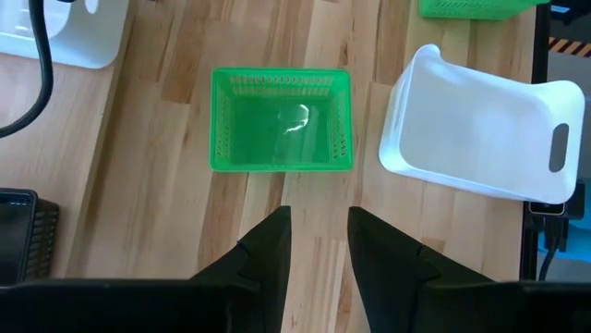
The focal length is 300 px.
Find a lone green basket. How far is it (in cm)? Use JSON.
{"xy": [281, 120], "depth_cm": 38.0}
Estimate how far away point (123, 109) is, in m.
0.37
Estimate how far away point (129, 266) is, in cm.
34.7
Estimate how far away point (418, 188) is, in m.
0.38
